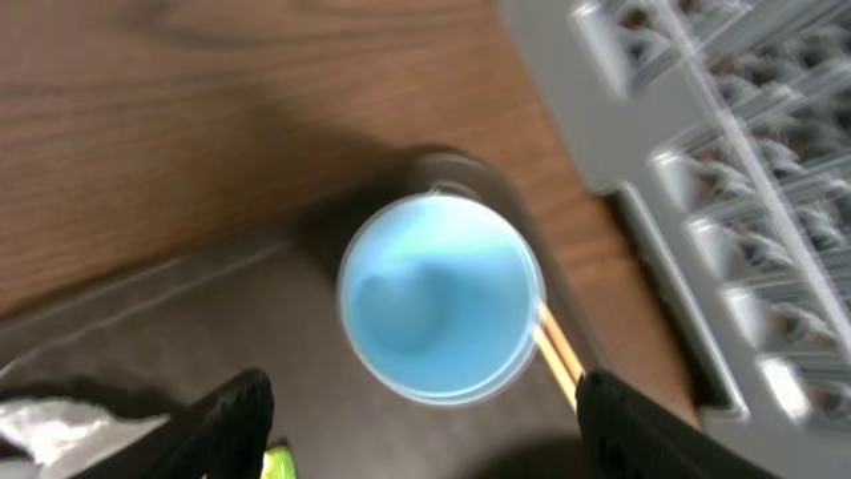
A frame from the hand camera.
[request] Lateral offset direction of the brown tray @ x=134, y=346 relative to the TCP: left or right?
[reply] left
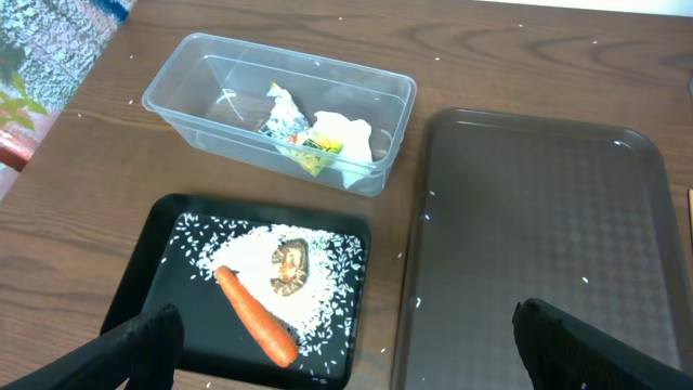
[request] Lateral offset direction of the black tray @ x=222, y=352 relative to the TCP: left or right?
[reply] left
